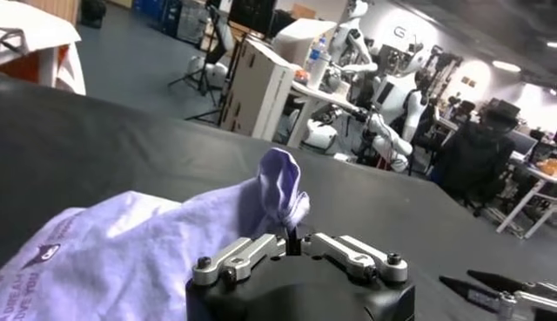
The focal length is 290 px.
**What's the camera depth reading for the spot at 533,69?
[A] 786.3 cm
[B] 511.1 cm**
B

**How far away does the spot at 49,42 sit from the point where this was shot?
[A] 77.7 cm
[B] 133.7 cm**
A

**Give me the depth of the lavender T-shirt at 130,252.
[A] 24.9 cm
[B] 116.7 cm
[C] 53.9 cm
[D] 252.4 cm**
A

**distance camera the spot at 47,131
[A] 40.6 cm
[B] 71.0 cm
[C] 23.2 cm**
A

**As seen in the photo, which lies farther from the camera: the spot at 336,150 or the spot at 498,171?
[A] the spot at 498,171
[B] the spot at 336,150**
B

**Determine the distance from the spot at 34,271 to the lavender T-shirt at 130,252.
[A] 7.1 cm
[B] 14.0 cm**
A

